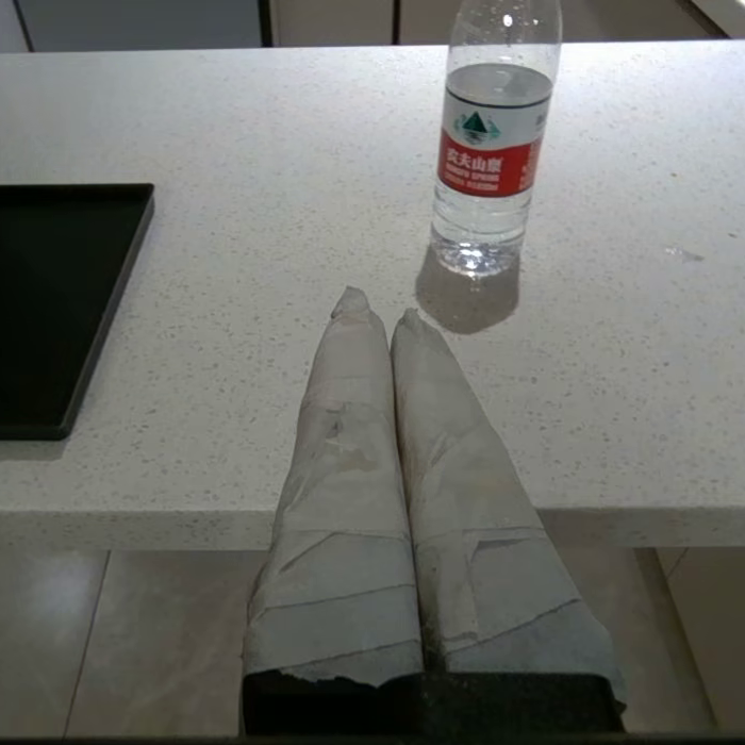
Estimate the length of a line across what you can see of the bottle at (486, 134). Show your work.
Physical size ≈ 5.7 cm
Edge pixels: (441, 128), (540, 141)
Apparent size = √((540 - 441)² + (141 - 128)²) = 100 px
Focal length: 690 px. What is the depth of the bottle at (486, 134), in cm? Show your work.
Depth = focal length × physical size / apparent size = 690 × 5.7 / 100 = 39.3 cm
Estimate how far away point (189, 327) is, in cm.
42.7
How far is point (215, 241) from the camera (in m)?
0.491
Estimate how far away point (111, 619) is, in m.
1.150
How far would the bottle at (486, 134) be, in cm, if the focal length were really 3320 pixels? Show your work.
Depth = focal length × physical size / apparent size = 3320 × 5.7 / 100 = 189.2 cm
